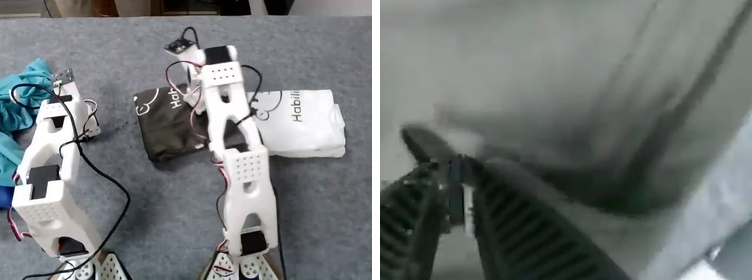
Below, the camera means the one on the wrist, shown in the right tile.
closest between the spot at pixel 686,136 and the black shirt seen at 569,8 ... black shirt seen at 569,8
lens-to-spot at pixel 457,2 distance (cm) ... 13.6
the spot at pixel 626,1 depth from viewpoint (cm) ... 14.2
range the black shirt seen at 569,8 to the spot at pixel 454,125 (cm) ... 4.9
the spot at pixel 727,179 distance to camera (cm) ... 18.4
